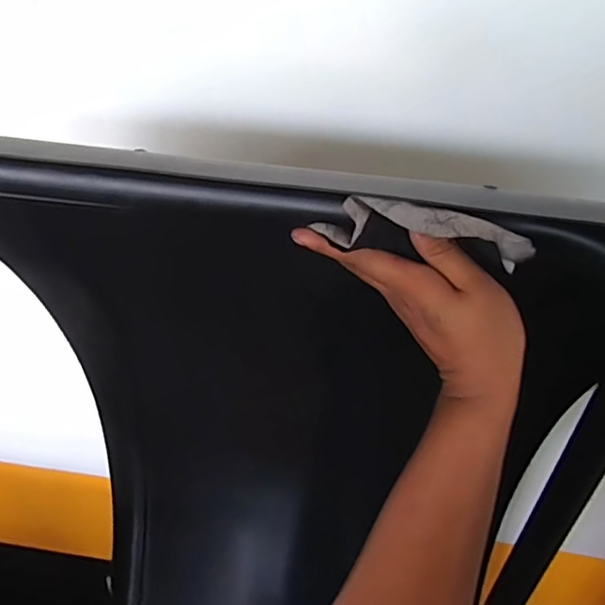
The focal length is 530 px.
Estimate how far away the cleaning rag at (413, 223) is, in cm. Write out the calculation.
Opposite edges: (313, 223), (533, 257)
Actual size: about 13.9 cm
Size in the image = sqrt((533 - 313)^2 + (257 - 223)^2) = 223 px
Depth = focal length * actual size / size in the image = 530 * 13.9 / 223 = 33.0 cm
